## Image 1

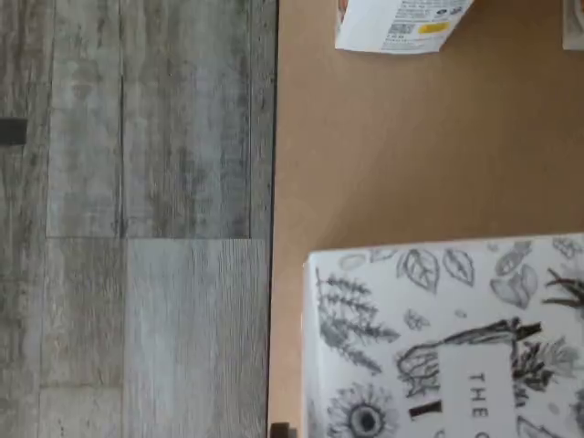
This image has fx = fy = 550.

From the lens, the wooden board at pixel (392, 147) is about 30cm away.
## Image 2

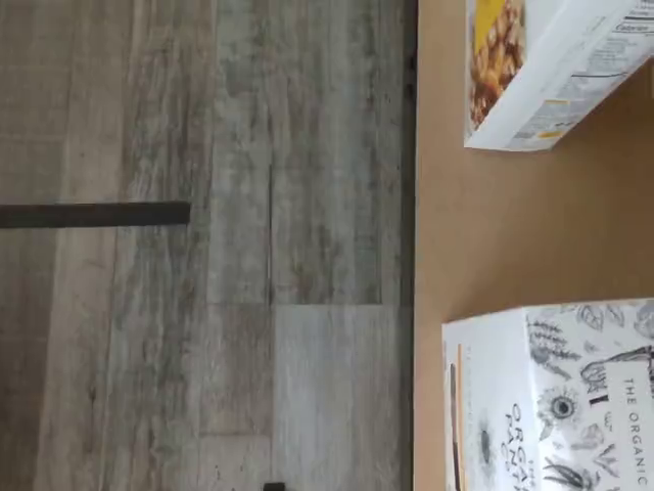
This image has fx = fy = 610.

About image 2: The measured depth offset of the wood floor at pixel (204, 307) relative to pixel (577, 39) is 21cm.
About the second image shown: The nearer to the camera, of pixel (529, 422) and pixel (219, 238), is pixel (529, 422).
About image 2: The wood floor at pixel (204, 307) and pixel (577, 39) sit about 32cm from each other.
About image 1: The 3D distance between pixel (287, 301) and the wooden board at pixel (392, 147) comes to 10cm.
